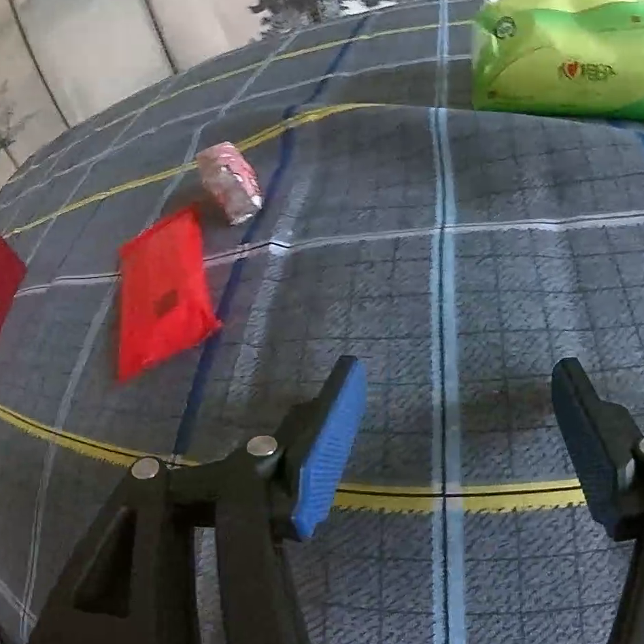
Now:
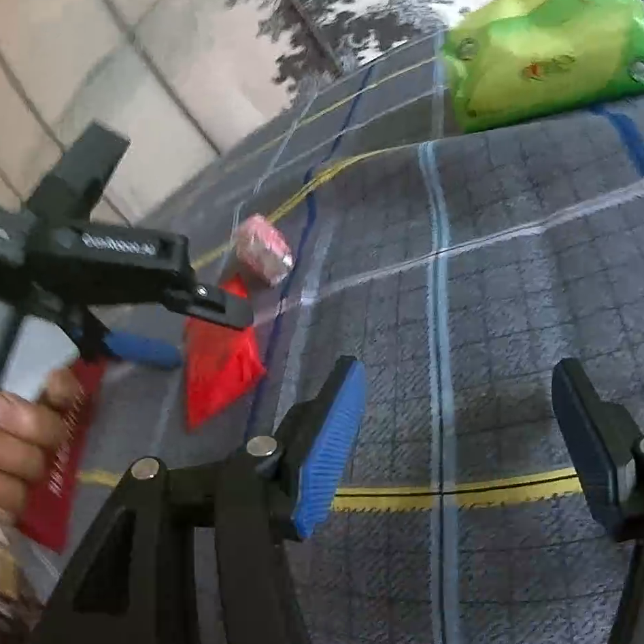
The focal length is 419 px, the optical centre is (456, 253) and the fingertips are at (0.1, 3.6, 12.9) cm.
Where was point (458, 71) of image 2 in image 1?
[492, 46]
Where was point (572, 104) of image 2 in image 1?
[594, 113]
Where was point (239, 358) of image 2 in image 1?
[186, 304]
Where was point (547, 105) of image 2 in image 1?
[570, 106]
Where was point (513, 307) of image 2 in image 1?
[529, 302]
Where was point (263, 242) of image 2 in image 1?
[234, 175]
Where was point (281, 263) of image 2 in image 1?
[249, 202]
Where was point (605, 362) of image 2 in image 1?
[625, 376]
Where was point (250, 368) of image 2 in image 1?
[201, 319]
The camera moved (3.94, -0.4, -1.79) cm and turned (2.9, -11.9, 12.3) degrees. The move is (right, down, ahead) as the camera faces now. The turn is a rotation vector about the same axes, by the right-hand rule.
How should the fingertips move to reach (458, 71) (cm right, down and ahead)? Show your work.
Match in image 1: (492, 46)
Lens distortion: noticeable, but triangulation still works here
With the camera's turn undone = (492, 46) rotated by (-2.9, 11.9, -12.3) degrees = (536, 54)
Shift in x = 536 - 458 = 78 px
Pixels from centre = 536 - 456 = 80 px
Depth = (focal length × move right - pixels from centre × move ahead) / shift = (419 × 3.94 - 80 × (-1.79)) / 78 = (1650.86 - (-143.2)) / 78 = 1794.06 / 78 = 23.0 cm
Right of the camera ≈ 0.1 cm
Down from the camera ≈ -10.7 cm
From the fingertips = (right, down, depth) - fingertips = (0.1, -10.7, 23.0) - (0.1, 3.6, 12.9) = (0.0, -14.3, 10.1) cm
Between the fingers? no
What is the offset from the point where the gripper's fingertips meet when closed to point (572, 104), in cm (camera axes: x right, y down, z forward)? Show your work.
Match in image 1: (594, 113)
Lens distortion: noticeable, but triangulation still works here
With the camera's turn undone = (594, 113) rotated by (-2.9, 11.9, -12.3) degrees = (660, 87)
Shift in x = 660 - 572 = 88 px
Pixels from centre = 660 - 456 = 204 px
Depth = (focal length × move right - pixels from centre × move ahead) / shift = (419 × 3.94 - 204 × (-1.79)) / 88 = (1650.86 - (-365.16)) / 88 = 2016.02 / 88 = 22.9 cm
Right of the camera ≈ 6.9 cm
Down from the camera ≈ -8.8 cm
From the fingertips = (right, down, depth) - fingertips = (6.9, -8.8, 22.9) - (0.1, 3.6, 12.9) = (6.8, -12.4, 10.0) cm
Between the fingers? no
